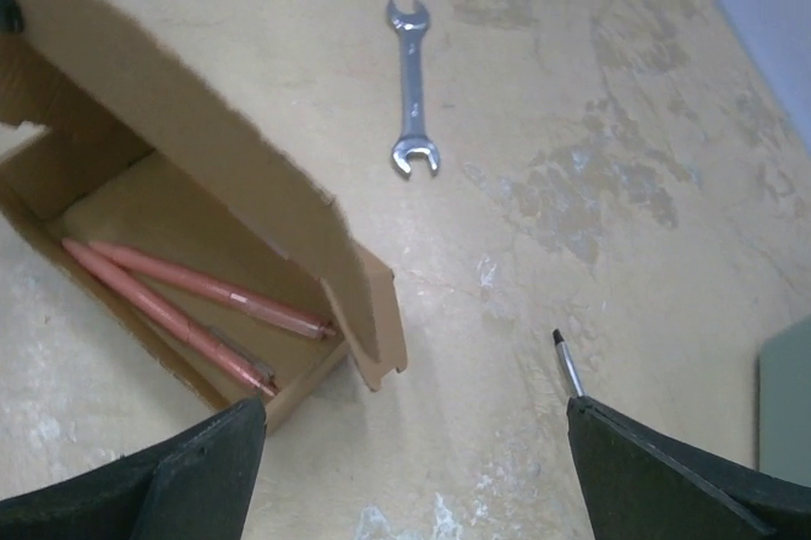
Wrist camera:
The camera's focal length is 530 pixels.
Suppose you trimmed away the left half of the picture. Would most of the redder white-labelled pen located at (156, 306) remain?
no

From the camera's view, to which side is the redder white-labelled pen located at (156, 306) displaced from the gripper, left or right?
left

